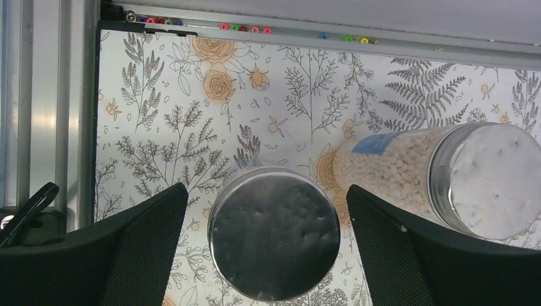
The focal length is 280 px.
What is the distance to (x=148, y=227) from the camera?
4.02 inches

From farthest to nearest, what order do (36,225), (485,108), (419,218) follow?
(485,108)
(36,225)
(419,218)

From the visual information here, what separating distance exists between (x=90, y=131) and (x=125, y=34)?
93 millimetres

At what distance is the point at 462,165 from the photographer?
0.416ft

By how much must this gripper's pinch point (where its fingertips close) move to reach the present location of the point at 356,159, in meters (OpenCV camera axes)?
(0.071, -0.016, 0.072)

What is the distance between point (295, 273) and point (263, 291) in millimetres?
15

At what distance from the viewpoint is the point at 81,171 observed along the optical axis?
0.242 metres

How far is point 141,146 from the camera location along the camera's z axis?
0.249 meters

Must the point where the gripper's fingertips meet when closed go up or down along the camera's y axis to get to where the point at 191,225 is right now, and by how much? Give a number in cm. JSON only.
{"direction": "down", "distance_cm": 4.7}

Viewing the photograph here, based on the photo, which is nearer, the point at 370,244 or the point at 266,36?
the point at 370,244

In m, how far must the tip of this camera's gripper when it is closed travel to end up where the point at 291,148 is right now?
0.123

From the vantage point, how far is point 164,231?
0.118m

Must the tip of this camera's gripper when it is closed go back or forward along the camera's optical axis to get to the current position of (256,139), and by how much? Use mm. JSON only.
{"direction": "forward", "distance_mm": 114}

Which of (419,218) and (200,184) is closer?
(419,218)

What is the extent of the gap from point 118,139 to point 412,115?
0.946ft

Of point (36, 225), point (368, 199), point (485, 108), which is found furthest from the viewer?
point (485, 108)

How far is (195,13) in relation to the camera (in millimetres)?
297

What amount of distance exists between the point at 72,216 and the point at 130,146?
0.262 ft

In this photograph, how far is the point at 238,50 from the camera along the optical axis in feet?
0.849

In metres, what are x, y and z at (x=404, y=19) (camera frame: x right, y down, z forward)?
(0.140, -0.145, 0.288)

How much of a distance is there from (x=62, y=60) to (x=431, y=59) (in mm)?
357

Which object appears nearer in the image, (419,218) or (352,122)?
(419,218)

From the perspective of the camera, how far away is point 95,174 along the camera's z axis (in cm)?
24.4

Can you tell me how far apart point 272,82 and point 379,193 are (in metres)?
0.143

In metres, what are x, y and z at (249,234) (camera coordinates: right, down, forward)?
(-0.009, 0.032, 0.112)

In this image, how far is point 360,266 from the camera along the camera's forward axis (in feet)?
0.919

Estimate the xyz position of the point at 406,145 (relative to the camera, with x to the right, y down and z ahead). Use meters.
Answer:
(0.082, -0.006, 0.167)
